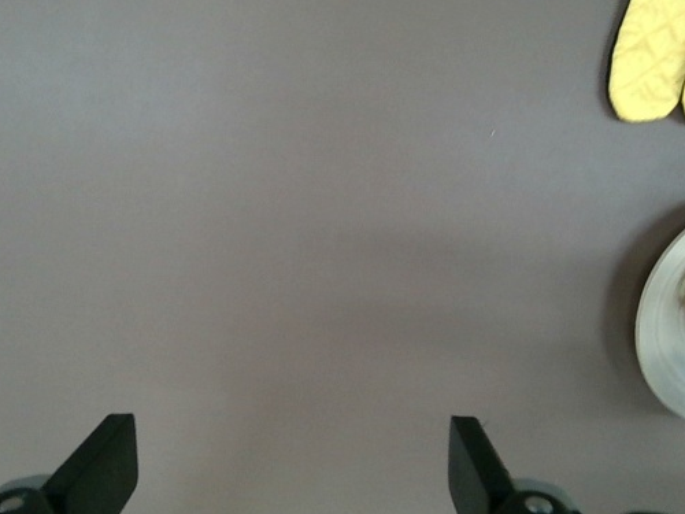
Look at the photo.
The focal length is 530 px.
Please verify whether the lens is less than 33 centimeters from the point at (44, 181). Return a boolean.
False

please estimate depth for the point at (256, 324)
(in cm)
Maybe 64.5 centimeters.

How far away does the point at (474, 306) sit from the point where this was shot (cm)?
67.5 centimeters from the camera.

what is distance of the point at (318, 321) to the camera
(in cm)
65.4 centimeters or so.

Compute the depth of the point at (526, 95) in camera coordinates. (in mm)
About 632 millimeters.

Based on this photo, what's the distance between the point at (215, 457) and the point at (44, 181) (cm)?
39.1 centimeters or so.

